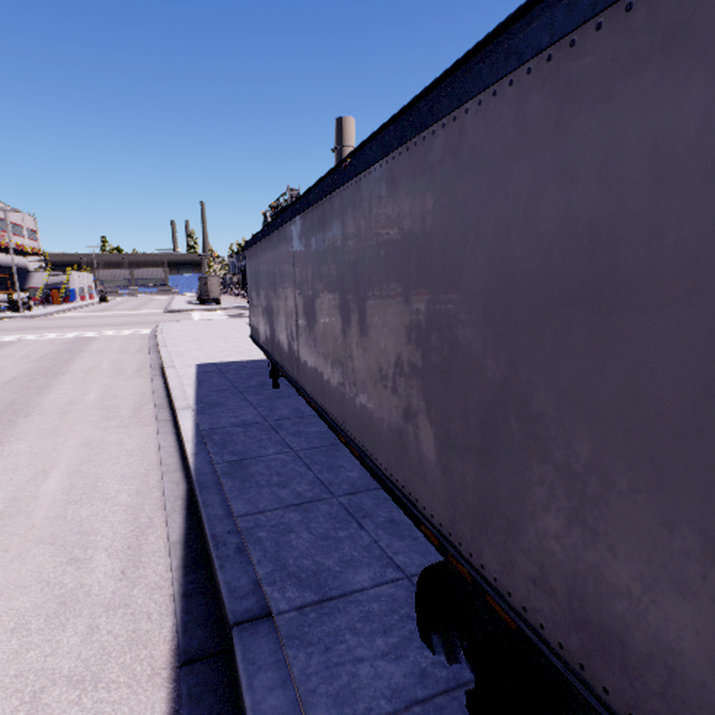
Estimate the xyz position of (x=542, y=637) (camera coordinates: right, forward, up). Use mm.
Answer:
(848, 2096, -1288)

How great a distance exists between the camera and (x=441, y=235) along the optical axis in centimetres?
280

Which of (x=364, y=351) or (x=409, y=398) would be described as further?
(x=364, y=351)

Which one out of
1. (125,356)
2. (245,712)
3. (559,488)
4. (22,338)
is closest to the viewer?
(559,488)

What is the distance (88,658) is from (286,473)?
3.23m

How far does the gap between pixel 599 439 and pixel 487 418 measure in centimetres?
72

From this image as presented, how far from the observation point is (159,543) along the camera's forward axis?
5.12 meters

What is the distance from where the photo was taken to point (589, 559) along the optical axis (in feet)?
5.99

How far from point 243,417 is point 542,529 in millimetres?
7754

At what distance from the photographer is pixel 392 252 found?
3.50 m

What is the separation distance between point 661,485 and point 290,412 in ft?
27.2

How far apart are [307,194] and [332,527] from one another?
4.10 m

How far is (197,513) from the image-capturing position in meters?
5.69

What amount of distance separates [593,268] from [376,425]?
2.58m

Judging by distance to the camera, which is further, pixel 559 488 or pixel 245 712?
pixel 245 712

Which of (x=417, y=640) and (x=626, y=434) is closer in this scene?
(x=626, y=434)

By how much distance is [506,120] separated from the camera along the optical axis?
2.19 meters

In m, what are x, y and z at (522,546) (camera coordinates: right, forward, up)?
(0.79, 2.22, -0.91)

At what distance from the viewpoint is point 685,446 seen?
145 centimetres

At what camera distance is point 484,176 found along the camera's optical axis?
7.79 feet

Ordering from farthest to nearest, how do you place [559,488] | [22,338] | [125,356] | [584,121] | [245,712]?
[22,338] → [125,356] → [245,712] → [559,488] → [584,121]

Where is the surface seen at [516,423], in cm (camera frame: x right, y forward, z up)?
(75, 222, -32)

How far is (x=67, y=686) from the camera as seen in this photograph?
3.23m
